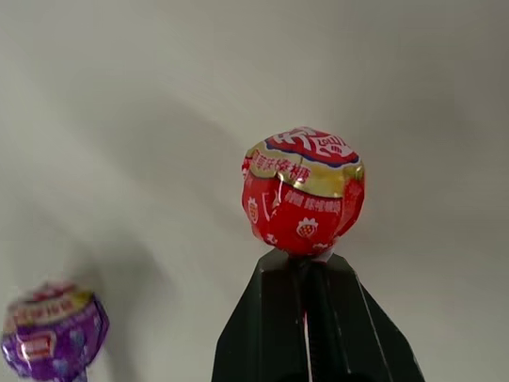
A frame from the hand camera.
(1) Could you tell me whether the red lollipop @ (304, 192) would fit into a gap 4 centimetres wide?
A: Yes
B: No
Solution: A: Yes
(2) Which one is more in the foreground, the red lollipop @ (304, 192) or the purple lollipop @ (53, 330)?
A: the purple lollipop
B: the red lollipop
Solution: B: the red lollipop
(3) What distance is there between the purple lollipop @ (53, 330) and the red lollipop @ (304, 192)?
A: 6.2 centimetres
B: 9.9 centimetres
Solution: B: 9.9 centimetres
